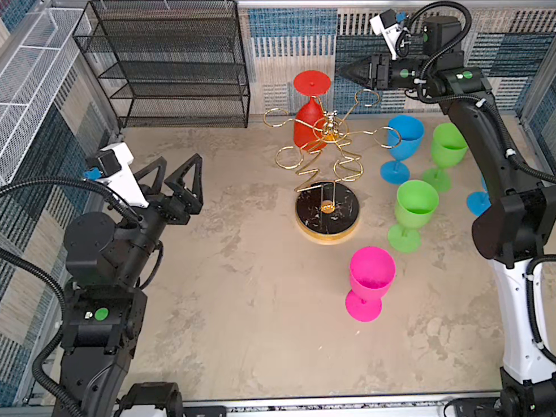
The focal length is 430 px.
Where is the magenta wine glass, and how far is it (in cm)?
(372, 269), 79.6 cm
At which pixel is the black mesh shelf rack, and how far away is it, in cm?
(176, 61), 111.5 cm
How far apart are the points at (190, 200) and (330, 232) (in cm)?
45.0
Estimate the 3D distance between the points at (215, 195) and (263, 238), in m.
0.169
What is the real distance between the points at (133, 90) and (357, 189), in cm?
65.1
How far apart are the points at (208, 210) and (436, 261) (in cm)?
54.2
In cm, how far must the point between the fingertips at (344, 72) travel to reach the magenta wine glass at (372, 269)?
38.5
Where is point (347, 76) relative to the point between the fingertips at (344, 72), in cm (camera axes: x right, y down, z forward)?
0.1, 1.5, -3.5
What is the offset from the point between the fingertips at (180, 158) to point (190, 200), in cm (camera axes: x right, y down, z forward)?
3.5, 5.9, -6.9
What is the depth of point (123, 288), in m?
0.521
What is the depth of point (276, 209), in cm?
104.2
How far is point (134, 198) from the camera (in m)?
0.579
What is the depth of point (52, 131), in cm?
96.7
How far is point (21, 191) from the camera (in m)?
0.861
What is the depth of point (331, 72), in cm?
88.8
